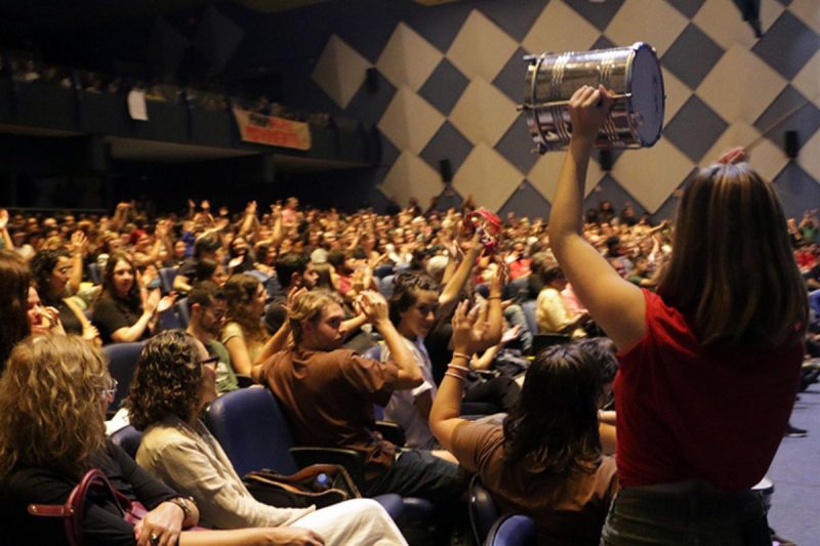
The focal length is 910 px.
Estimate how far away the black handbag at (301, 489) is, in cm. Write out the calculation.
Edges: (250, 493), (353, 481)
Actual size ≈ 30.1 cm
Apparent size = sqrt((353 - 250)^2 + (493 - 481)^2) = 104 px
Distance from the camera = focal length * actual size / apparent size = 910 * 30.1 / 104 = 263.4 cm
